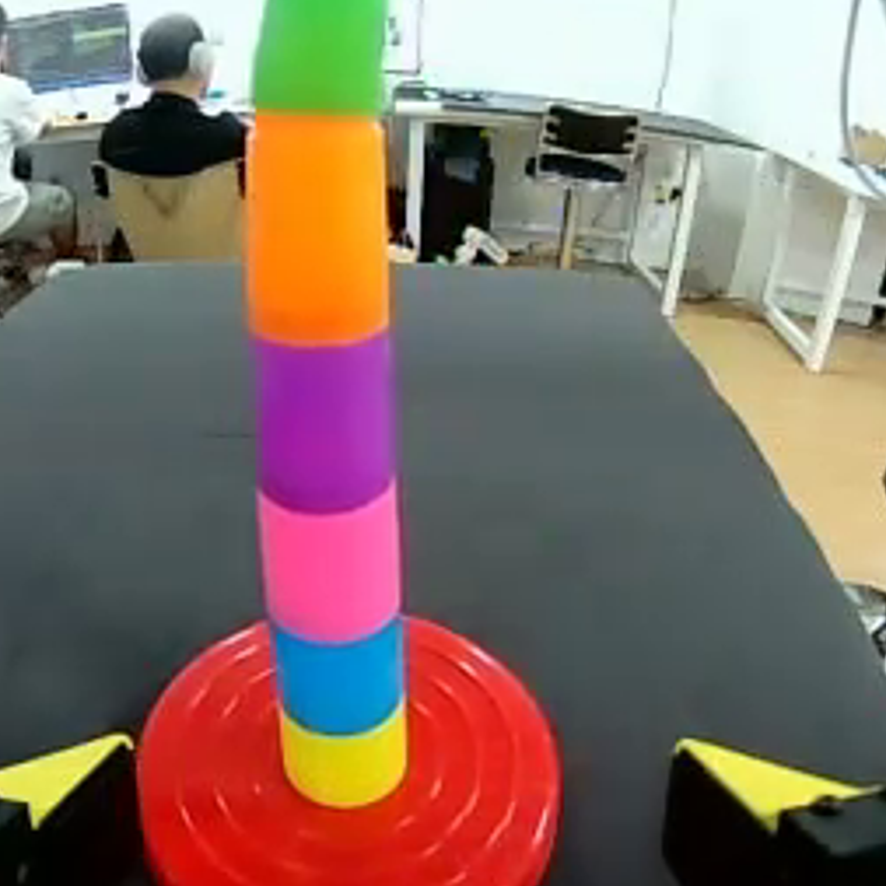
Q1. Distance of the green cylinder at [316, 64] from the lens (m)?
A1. about 0.124 m

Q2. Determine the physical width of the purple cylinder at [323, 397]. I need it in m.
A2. about 0.033 m

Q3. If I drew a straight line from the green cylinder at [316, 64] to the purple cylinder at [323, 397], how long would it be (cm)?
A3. about 7.4 cm

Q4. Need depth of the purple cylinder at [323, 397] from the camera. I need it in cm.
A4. about 16.8 cm

